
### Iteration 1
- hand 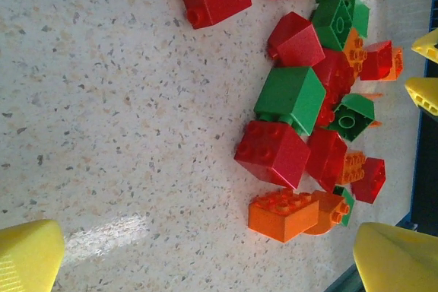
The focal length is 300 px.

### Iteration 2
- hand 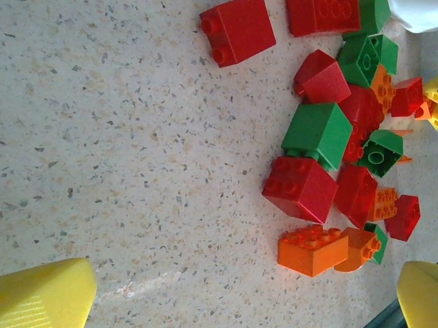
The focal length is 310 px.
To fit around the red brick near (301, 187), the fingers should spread 4.9cm.
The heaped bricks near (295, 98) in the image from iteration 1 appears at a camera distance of 19.5cm.
